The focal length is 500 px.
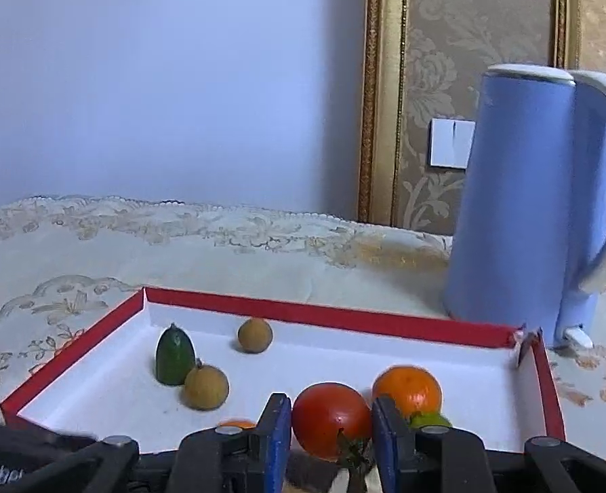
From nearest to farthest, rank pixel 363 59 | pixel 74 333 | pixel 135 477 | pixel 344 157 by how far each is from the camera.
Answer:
pixel 135 477 → pixel 74 333 → pixel 363 59 → pixel 344 157

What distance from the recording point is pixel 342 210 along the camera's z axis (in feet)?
3.488

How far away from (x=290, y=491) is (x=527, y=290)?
0.266 metres

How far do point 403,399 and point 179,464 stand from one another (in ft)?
0.736

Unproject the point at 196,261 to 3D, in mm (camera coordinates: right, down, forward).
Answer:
(-120, 16, 568)

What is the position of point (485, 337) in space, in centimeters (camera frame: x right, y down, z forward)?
(13.5, 6.6, 35.4)

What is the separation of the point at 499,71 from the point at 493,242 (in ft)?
0.466

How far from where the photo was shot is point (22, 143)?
1.105 m

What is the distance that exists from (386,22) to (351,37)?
0.126 metres

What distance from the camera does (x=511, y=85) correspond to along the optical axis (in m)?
0.365

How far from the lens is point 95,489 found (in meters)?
0.069

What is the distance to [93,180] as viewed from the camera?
111.1 cm

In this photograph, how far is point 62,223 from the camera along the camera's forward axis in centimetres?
70.6

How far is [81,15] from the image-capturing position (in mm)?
1001

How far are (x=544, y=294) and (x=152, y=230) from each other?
494 millimetres

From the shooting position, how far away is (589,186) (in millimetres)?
350

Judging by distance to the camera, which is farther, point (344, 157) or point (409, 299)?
point (344, 157)

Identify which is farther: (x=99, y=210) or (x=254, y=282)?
(x=99, y=210)

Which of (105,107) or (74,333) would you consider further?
(105,107)

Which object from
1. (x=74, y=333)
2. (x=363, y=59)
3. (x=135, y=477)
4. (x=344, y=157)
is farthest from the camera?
(x=344, y=157)

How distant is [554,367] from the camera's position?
1.187 feet

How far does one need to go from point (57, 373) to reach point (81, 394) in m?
0.026

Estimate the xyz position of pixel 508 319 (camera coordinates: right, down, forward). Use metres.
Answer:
(0.171, 0.059, 0.395)
